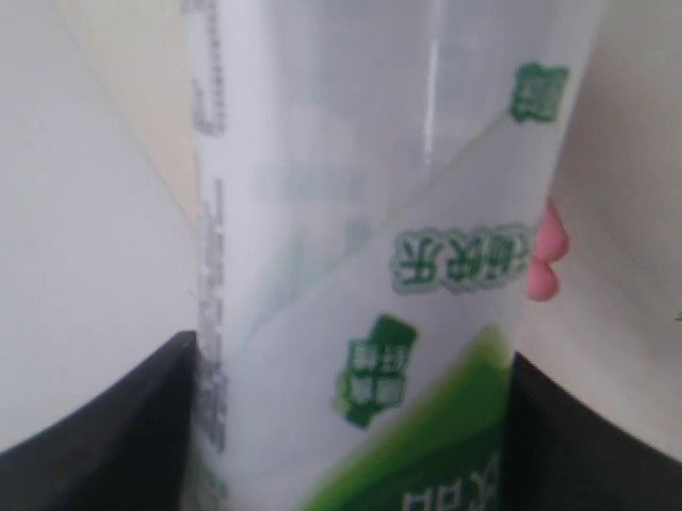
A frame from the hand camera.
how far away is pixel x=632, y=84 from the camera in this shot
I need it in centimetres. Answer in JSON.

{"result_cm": 25.1}

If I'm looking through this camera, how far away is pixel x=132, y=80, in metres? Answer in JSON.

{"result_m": 0.538}

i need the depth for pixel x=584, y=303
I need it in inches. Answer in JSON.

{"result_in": 12.2}

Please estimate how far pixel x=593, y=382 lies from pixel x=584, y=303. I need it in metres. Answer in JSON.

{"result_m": 0.055}

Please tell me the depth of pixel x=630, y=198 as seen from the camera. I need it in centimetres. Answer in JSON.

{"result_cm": 27.1}

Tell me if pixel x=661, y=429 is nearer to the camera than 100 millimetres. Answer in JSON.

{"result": false}

